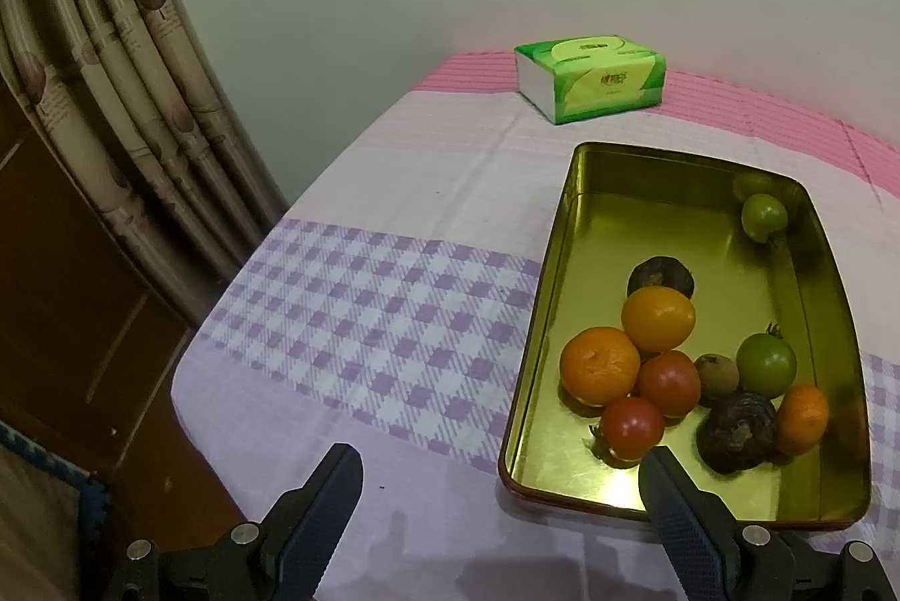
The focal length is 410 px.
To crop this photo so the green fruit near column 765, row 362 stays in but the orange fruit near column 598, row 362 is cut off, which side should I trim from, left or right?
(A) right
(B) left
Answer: B
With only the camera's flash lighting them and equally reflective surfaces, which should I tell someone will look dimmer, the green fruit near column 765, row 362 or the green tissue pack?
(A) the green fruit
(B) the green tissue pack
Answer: B
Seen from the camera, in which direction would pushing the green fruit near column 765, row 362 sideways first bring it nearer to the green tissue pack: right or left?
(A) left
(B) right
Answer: A
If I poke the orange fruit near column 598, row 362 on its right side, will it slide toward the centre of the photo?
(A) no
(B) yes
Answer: B
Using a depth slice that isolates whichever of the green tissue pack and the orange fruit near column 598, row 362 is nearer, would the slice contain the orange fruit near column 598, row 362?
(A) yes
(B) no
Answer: A
